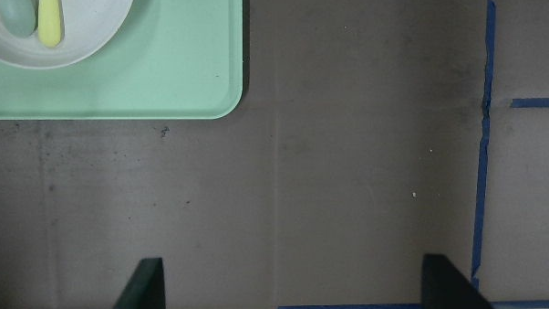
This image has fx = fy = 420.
Operator: Please estimate the fingertips' distance from the tray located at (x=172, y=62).
1: 71 cm
2: 7 cm
3: 15 cm
4: 32 cm
Robot: 4: 32 cm
